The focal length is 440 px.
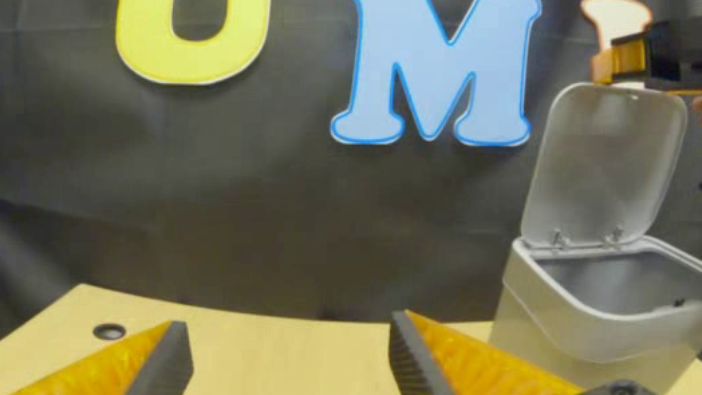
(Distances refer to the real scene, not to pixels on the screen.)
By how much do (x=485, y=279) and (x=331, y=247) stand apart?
0.980 ft

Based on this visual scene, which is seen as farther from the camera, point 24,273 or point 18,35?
point 24,273

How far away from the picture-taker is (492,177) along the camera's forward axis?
69.2 centimetres

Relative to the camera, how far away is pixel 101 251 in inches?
27.99

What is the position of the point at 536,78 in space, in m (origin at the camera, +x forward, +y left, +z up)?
(0.634, -0.313, 0.207)

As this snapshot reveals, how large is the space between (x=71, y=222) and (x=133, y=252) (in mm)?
141

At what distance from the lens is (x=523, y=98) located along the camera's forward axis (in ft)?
2.12

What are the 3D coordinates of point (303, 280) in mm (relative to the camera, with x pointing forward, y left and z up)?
(743, 80, -168)

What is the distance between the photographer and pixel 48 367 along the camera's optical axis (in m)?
0.48

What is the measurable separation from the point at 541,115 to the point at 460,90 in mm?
155

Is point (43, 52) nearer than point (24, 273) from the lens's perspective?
Yes

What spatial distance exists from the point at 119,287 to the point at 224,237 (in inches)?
10.53

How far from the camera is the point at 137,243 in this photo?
706 millimetres

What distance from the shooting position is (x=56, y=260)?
28.23 inches

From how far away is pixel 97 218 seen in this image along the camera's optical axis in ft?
2.25

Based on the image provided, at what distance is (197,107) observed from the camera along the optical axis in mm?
631

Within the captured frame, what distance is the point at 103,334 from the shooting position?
2.002ft

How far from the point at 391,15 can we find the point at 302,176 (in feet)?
1.05

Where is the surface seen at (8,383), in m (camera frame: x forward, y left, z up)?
(0.411, 0.458, -0.335)

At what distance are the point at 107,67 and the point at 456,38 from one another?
0.58 m
